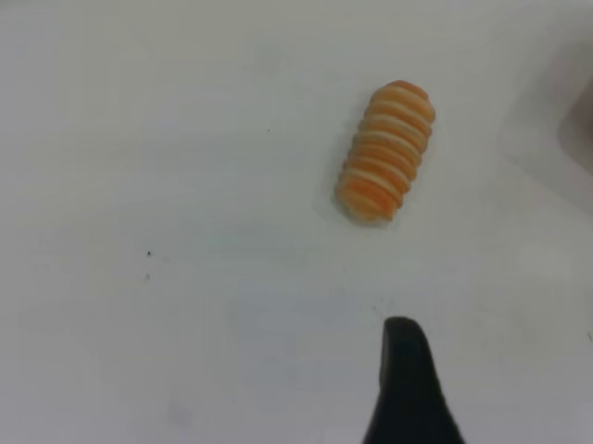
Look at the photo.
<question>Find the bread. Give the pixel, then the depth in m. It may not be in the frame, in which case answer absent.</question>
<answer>x=386, y=151, 0.491 metres</answer>
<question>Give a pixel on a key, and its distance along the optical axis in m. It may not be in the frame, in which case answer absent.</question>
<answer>absent</answer>
